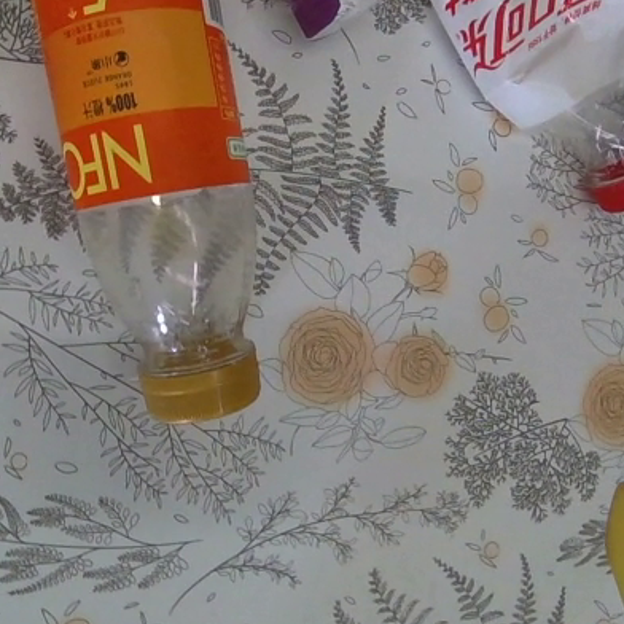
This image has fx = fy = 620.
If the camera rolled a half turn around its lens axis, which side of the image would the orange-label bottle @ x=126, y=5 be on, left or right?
right
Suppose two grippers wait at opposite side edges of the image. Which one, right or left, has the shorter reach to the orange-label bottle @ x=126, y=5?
left
